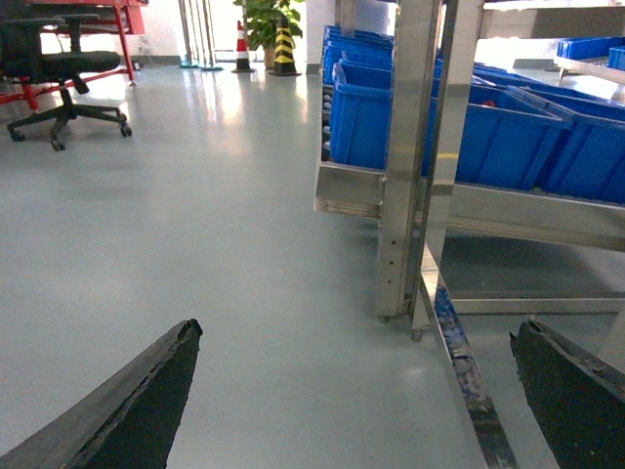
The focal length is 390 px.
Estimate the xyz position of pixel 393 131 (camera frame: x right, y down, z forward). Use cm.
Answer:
(13.3, -20.0, 69.6)

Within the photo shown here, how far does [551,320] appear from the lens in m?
0.95

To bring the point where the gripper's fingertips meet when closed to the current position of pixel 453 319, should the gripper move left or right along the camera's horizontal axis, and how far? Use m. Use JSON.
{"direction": "right", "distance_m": 0.216}

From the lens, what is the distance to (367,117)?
77.9 centimetres

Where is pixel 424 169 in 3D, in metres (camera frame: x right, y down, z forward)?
(0.221, -0.154, 0.815)

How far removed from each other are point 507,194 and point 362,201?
0.30m

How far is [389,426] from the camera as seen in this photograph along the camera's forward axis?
707 mm

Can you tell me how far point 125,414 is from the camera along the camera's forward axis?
7.3cm

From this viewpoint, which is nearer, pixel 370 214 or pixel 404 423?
pixel 404 423

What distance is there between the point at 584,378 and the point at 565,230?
3.082 ft

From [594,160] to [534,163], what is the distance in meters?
0.13

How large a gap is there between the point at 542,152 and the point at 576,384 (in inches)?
34.64

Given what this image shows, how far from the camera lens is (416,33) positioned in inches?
24.35

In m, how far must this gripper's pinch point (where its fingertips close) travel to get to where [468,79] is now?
0.61

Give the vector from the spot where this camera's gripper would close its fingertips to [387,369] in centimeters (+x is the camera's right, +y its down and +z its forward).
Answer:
(13.5, 24.0, 71.5)

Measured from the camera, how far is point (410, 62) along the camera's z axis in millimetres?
639

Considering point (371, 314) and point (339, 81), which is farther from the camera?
point (371, 314)

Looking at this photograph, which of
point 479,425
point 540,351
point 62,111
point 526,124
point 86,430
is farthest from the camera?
point 62,111

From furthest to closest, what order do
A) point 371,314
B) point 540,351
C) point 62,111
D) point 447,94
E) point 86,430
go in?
point 62,111 > point 371,314 > point 447,94 > point 540,351 > point 86,430

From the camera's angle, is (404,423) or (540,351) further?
(404,423)

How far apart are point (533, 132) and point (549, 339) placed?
0.84 metres

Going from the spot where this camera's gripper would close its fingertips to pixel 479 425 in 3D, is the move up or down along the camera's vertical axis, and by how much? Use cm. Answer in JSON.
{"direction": "down", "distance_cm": 19.5}

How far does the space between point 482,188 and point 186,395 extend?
82.4 centimetres

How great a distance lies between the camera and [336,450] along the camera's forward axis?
2.185 feet

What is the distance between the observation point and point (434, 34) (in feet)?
2.04

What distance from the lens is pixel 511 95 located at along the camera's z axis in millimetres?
1011

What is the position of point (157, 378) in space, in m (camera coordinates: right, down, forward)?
(-0.034, 0.029, 0.083)
